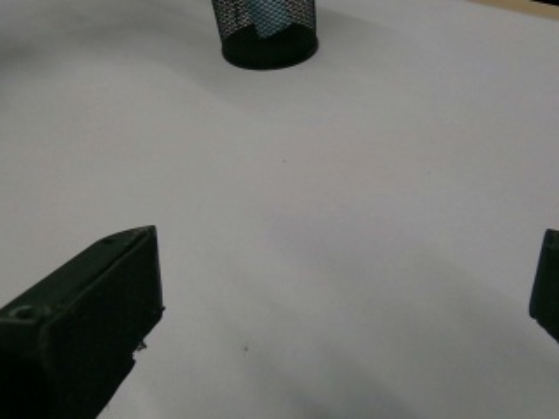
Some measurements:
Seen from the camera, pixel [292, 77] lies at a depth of 29 centimetres.
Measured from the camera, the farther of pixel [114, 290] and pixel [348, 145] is pixel [348, 145].
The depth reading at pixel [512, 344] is 14 centimetres.
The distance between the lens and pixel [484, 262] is 16 centimetres.
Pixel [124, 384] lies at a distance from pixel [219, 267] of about 6 centimetres.
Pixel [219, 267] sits 18 centimetres from the camera.
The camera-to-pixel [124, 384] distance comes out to 15 centimetres.
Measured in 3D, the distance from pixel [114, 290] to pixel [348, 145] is 18 centimetres.
